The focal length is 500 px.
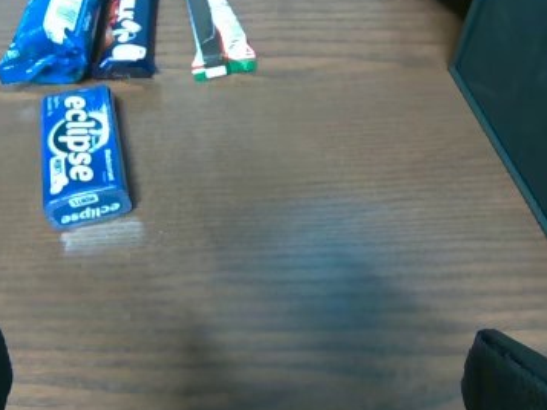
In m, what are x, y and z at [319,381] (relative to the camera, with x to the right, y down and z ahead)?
(0.018, 0.071, 0.204)

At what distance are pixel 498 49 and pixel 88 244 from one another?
0.227 m

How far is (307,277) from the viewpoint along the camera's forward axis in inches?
9.05

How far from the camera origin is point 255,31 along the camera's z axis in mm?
330

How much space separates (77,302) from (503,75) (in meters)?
0.235

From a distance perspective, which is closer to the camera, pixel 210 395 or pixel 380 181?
pixel 210 395

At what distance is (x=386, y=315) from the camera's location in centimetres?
22.1

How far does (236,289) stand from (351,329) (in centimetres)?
5.2

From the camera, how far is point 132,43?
0.973 ft

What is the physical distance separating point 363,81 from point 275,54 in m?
0.059

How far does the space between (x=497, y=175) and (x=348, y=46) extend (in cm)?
12.4

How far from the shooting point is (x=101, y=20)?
315 mm

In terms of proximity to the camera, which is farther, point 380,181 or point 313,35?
point 313,35

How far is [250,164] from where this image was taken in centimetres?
26.6

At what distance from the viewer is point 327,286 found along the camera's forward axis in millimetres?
227

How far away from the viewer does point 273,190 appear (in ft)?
0.842

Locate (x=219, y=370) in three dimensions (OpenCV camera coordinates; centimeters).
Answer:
(-2.2, 6.8, 20.5)

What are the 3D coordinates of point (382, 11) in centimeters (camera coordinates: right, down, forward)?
(7.4, -13.4, 34.4)

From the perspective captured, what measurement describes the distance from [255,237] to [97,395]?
0.317ft

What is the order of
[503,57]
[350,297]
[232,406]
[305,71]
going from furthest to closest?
[305,71] > [503,57] > [350,297] > [232,406]

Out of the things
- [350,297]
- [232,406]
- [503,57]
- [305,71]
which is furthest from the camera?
[305,71]

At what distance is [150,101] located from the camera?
0.957ft

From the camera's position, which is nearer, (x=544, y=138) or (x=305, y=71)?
(x=544, y=138)
